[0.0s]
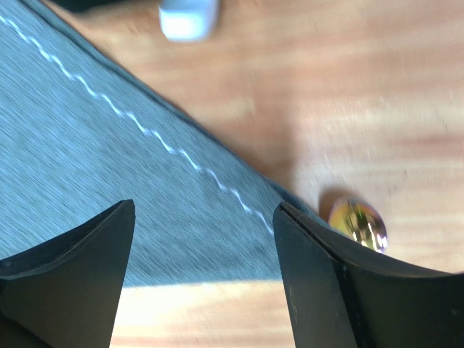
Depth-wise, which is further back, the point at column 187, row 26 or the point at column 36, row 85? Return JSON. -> {"result": "point at column 36, row 85"}
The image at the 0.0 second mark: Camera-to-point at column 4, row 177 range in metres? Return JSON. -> {"result_m": 0.229}
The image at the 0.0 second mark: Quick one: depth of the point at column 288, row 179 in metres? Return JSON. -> {"result_m": 0.212}
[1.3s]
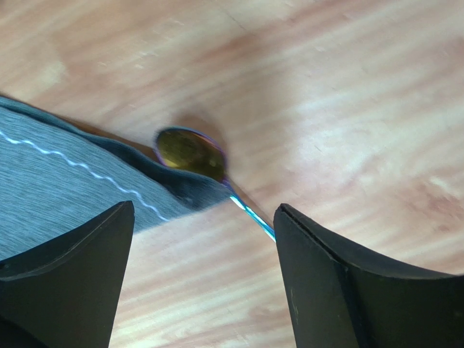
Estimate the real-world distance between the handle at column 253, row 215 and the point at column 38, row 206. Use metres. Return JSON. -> {"result_m": 0.162}
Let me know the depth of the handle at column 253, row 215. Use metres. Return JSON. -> {"result_m": 0.215}
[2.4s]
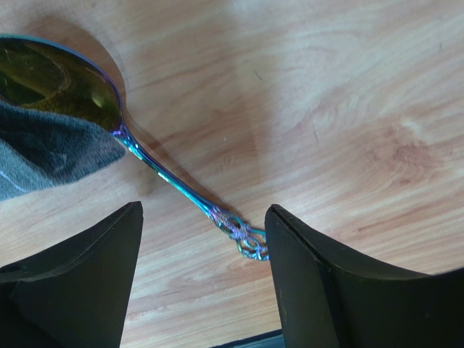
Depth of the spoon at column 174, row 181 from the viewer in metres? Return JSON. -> {"result_m": 0.149}
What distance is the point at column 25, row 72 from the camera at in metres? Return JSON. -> {"result_m": 0.107}
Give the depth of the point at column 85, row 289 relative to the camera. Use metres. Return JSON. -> {"result_m": 0.077}
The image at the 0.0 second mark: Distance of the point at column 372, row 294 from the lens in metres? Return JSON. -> {"result_m": 0.063}
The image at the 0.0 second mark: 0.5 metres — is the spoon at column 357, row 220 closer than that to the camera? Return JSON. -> {"result": true}
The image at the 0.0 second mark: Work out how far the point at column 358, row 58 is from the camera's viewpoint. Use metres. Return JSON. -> {"result_m": 0.199}
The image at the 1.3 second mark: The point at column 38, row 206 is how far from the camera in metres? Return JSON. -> {"result_m": 0.224}
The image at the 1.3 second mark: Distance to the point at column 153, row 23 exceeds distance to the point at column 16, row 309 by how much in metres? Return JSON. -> {"result_m": 0.130}
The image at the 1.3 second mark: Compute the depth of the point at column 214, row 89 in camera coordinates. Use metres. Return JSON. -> {"result_m": 0.195}
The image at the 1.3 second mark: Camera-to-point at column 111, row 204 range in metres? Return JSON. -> {"result_m": 0.220}
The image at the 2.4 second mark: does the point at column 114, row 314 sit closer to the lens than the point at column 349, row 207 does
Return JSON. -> {"result": true}
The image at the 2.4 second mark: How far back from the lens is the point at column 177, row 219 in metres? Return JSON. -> {"result_m": 0.167}
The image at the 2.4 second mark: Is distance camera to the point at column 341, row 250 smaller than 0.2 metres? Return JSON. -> {"result": true}
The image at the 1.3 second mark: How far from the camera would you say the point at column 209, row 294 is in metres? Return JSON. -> {"result_m": 0.238}
